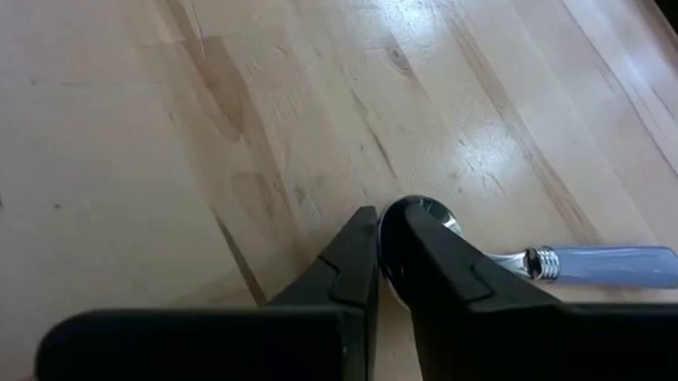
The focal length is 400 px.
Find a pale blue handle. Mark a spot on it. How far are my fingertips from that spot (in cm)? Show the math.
Where the fingertips would meet: at (395, 230), depth ≈ 10.9 cm
Pale blue handle: at (613, 265), depth ≈ 13.9 cm
Ahead = object depth − fingertip depth = 13.9 − 10.9 = 3.0 cm
Right of the fingertips ≈ 8.1 cm
Down from the fingertips ≈ 1.8 cm
Total distance = √(ahead² + right² + down²) = √(3.0² + 8.1² + 1.8²) = 8.8 cm
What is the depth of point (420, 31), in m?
0.14
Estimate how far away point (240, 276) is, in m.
0.09
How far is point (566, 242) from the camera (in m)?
0.14
